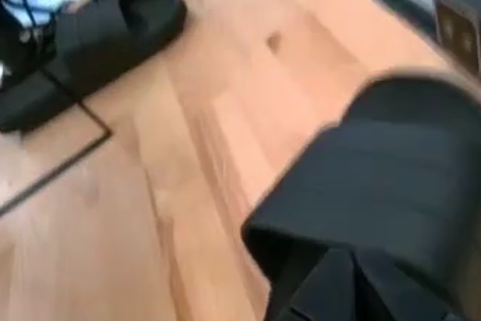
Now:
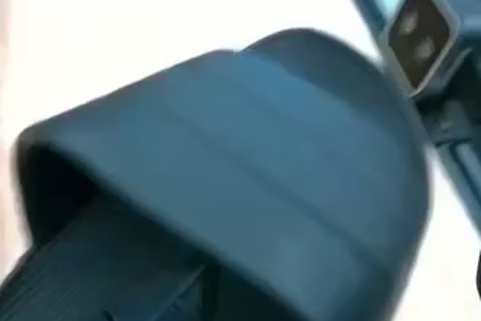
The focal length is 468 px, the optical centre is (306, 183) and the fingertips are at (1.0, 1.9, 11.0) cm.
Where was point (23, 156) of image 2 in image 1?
[245, 237]
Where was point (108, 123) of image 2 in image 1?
[279, 206]
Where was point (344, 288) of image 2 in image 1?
[436, 243]
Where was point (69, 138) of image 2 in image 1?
[262, 221]
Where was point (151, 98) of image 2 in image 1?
[296, 184]
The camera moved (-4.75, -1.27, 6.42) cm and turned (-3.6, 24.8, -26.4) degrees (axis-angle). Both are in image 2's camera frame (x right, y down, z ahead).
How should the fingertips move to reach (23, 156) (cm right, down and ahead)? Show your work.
Same point in image 1: (245, 237)
Lens distortion: small, but there's too little parallax to triangulate reliably
Depth by eye: about 10.7 cm
Right of the camera = (x - centre x) * depth / focal length = (23 - 306) * 10.7 / 468 = -6.5 cm
Down from the camera = (y - centre y) * depth / focal length = (156 - 183) * 10.7 / 468 = -0.6 cm
Offset = (right, down, depth) - fingertips = (-6.5, -0.6, 10.7) - (1.0, 1.9, 11.0) = (-7.5, -2.5, -0.3) cm
If I closed now, would that point be between the fingertips? no
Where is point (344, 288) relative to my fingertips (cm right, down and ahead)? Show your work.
Same point in image 1: (436, 243)
Lens distortion: small
With the camera's turn undone = (436, 243) rotated by (3.6, -24.8, 26.4) degrees = (204, 218)
Disparity in x = 204 - 344 = -140 px
Pixels from centre = 204 - 306 = -102 px
Depth = (focal length * move right - pixels from centre * move ahead) / disparity = (468 * (-4.75) - (-102) * 6.42) / (-140) = (-2223 - (-654.84)) / (-140) = -1568.16 / (-140) = 11.2 cm
Right of the camera = (x - centre x) * depth / focal length = (344 - 306) * 11.2 / 468 = 0.9 cm
Down from the camera = (y - centre y) * depth / focal length = (288 - 183) * 11.2 / 468 = 2.5 cm
Offset = (right, down, depth) - fingertips = (0.9, 2.5, 11.2) - (1.0, 1.9, 11.0) = (-0.1, 0.6, 0.2) cm
If I closed now, would that point be between the fingertips? yes
